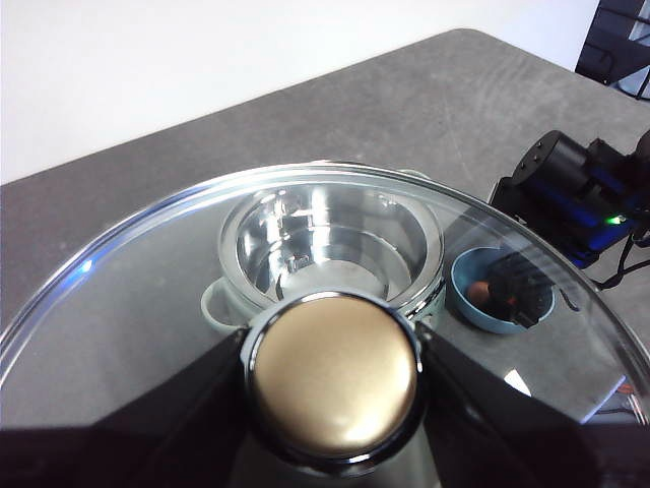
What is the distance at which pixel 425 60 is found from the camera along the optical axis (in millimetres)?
1027

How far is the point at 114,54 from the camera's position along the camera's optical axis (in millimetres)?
726

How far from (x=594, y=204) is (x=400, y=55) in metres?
0.767

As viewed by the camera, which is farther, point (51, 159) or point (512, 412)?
point (51, 159)

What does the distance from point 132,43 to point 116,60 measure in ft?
0.123

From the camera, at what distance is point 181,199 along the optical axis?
0.619 ft

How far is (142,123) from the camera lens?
830 millimetres

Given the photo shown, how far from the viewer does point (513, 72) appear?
0.977 metres

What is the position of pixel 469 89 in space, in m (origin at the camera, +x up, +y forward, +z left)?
(0.312, 0.933, -0.276)

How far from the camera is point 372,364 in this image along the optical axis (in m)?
0.099

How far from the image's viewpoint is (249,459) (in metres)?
0.113

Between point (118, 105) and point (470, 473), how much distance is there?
84.2cm

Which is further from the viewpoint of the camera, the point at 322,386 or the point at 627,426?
the point at 322,386

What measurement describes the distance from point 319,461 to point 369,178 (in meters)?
0.137

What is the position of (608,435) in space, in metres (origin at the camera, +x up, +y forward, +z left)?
(-0.023, 0.056, -0.034)

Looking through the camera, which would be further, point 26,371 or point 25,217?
point 25,217

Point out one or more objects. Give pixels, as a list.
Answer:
- lid (133, 304)

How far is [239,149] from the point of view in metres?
0.809
